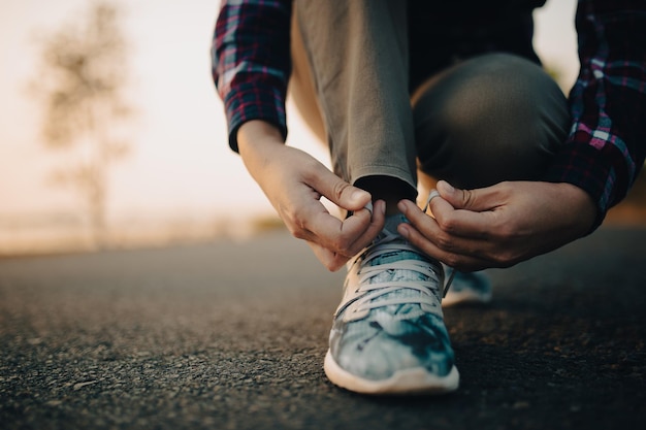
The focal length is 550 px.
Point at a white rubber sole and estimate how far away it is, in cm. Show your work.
Location: (394, 382)
Endpoints: (327, 376), (458, 385)
Apparent size = √((458 − 327)² + (385 − 376)²) = 131 px
Physical size ≈ 9.6 cm
Distance from the camera = focal length × physical size / apparent size = 550 × 9.6 / 131 = 40.3 cm
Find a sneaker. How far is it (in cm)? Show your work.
Location: (391, 323)
Endpoints: (391, 393), (393, 224)
Apparent size = √((393 − 391)² + (393 − 224)²) = 169 px
Physical size ≈ 13.7 cm
Distance from the camera = focal length × physical size / apparent size = 550 × 13.7 / 169 = 44.6 cm
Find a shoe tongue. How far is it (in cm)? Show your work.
Location: (397, 272)
Endpoints: (394, 215), (400, 312)
Apparent size = √((400 − 394)² + (312 − 215)²) = 97 px
Physical size ≈ 8.9 cm
Distance from the camera = focal length × physical size / apparent size = 550 × 8.9 / 97 = 50.5 cm
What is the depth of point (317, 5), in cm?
57.4
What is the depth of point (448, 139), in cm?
57.8
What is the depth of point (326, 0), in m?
0.566
